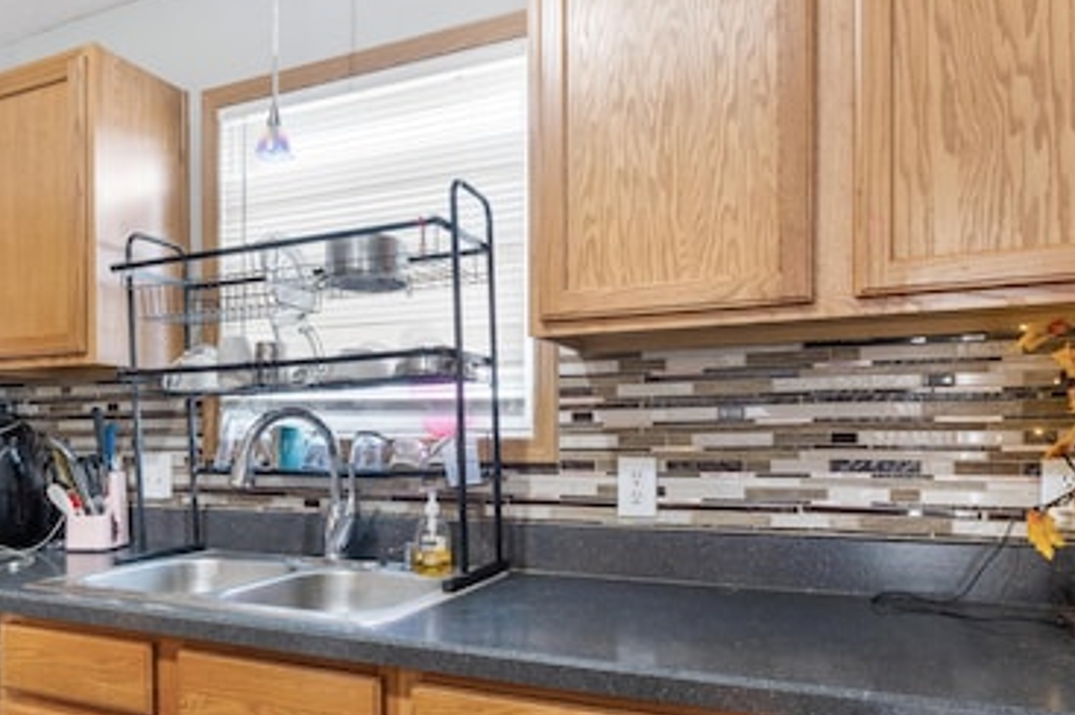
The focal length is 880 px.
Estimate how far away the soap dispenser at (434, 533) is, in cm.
173.5
